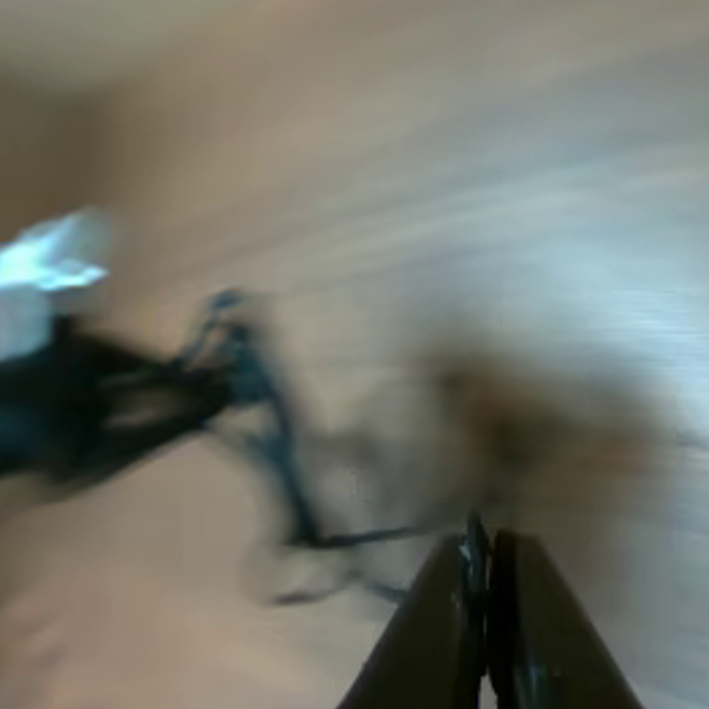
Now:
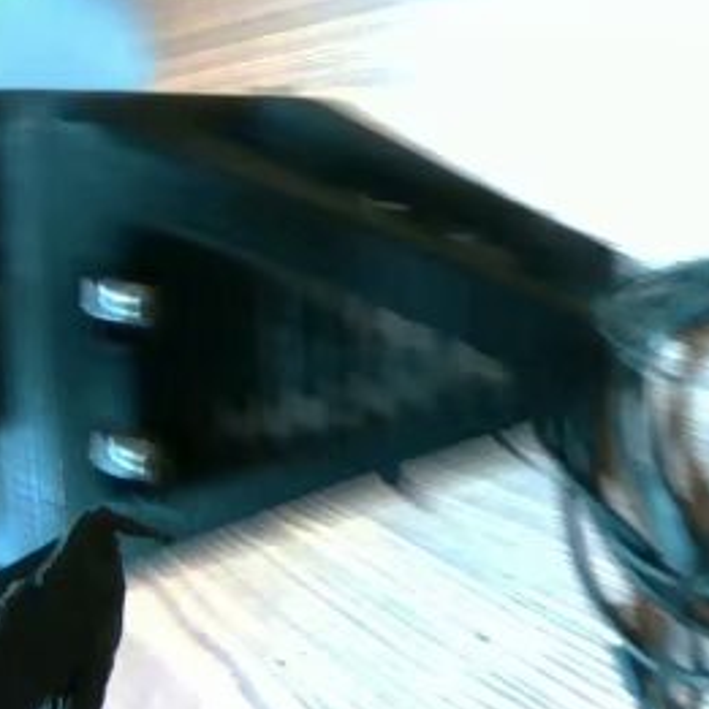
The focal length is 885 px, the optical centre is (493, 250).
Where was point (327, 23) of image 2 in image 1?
[290, 243]
